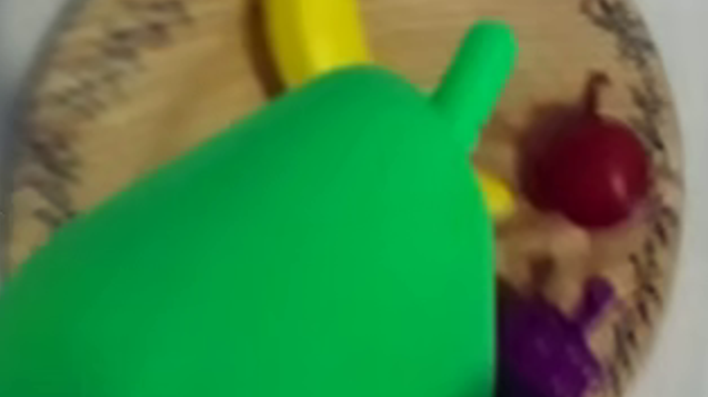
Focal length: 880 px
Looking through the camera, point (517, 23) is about 39 cm away.
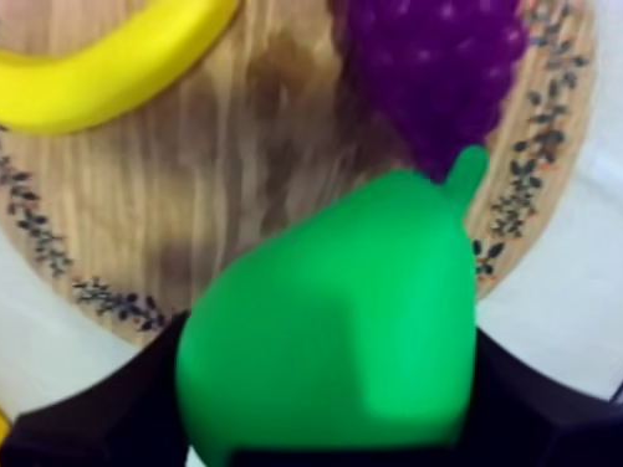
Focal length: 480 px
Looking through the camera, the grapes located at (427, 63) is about 17 cm away.
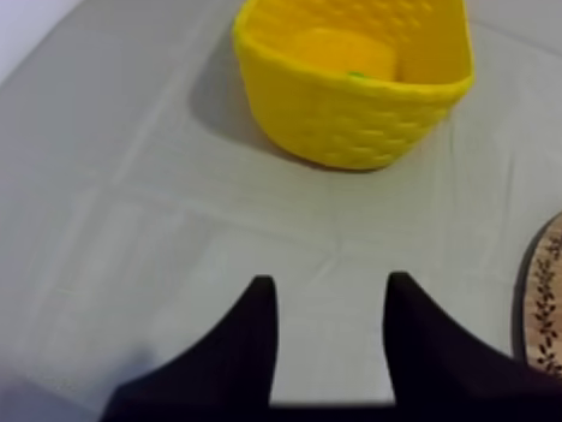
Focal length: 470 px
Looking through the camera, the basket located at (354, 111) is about 33 cm away.
